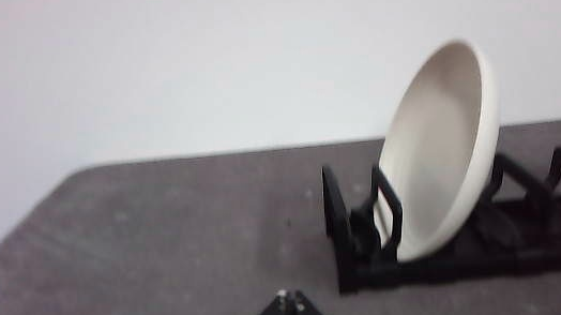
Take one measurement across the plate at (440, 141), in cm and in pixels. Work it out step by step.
Actual size: about 18.2 cm
Edge pixels: (402, 260), (474, 46)
Apparent size = sqrt((474 - 402)^2 + (260 - 46)^2) = 226 px
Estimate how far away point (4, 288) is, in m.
0.477
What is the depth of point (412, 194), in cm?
47.1
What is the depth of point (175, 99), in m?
0.754
